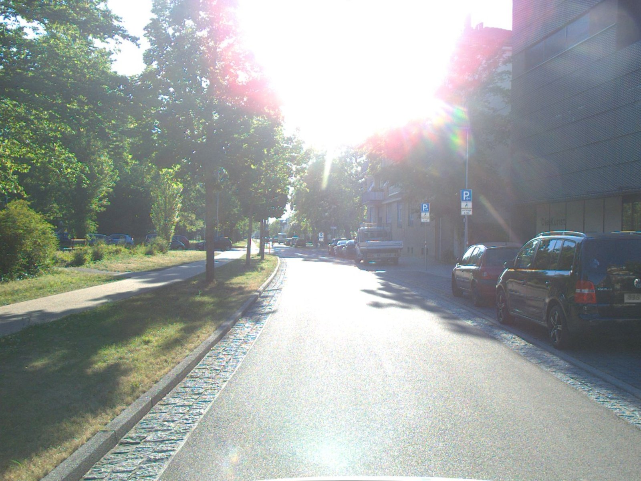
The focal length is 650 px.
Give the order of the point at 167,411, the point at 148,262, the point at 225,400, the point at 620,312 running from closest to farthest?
1. the point at 167,411
2. the point at 225,400
3. the point at 620,312
4. the point at 148,262

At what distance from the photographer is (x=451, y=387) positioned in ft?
24.0

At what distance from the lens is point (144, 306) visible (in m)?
14.8

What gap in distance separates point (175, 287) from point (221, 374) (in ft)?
39.4

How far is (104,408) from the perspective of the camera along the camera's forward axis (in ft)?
21.3

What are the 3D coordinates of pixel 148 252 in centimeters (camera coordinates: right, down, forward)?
(-965, 63, 3664)

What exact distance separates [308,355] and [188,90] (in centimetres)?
938

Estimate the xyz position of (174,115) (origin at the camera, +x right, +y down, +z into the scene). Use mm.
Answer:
(-3573, -2914, 16000)

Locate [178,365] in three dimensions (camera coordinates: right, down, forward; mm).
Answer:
(-1833, 1540, 8455)

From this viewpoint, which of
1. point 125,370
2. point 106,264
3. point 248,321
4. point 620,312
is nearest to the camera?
point 125,370

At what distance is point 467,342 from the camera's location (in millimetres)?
10377

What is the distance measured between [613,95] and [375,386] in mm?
22986

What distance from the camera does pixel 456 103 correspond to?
43.2 metres

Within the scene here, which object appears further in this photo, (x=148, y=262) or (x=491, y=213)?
(x=491, y=213)

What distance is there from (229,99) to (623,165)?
55.3 ft

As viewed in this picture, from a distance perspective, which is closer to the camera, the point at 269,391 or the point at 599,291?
the point at 269,391

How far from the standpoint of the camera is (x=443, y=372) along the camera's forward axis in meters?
8.21

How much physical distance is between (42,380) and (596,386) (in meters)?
6.43

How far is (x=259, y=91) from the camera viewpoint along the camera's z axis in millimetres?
17119

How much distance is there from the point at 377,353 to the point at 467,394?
240cm

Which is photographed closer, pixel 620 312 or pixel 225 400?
pixel 225 400

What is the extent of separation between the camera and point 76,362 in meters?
8.40

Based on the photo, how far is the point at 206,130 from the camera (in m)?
18.5
